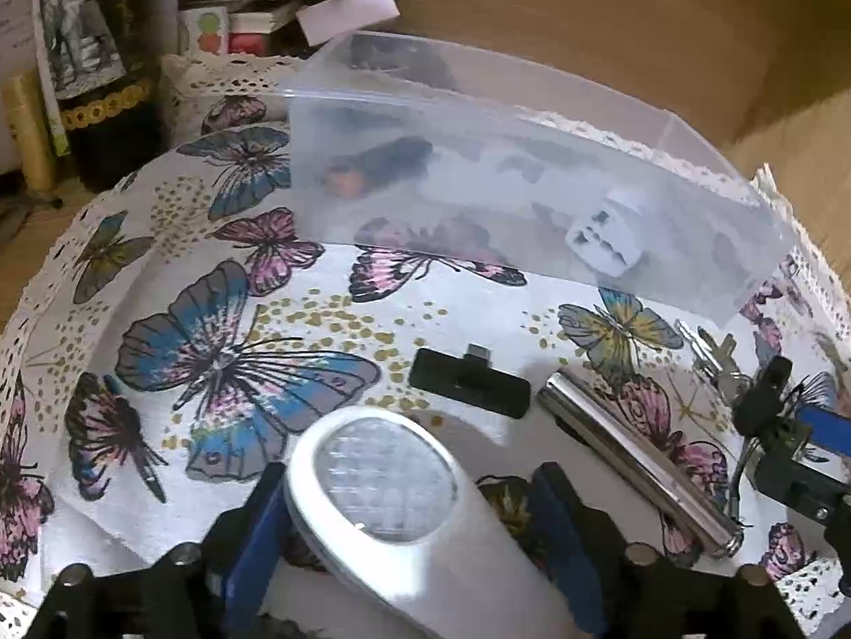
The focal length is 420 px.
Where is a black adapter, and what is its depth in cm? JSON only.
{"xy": [471, 383], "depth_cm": 14.6}
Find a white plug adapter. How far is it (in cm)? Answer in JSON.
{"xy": [605, 240], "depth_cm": 17.3}
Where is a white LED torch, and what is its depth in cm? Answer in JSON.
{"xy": [416, 537], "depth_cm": 8.8}
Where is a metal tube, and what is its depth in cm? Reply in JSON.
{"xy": [632, 462], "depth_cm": 13.2}
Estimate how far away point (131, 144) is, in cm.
19.0
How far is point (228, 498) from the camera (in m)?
0.111
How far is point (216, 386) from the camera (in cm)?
13.1
